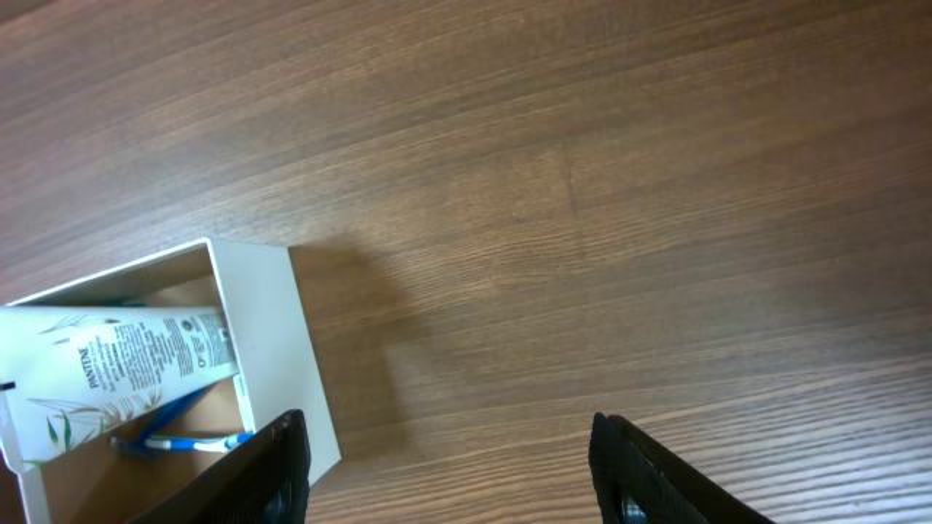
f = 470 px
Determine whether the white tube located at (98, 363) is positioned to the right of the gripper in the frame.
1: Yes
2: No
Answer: 2
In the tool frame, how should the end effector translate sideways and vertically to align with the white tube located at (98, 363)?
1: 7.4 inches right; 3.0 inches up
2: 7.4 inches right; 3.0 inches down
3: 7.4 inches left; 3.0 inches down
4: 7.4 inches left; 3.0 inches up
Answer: 3
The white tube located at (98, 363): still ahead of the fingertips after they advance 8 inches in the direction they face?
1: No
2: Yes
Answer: 1
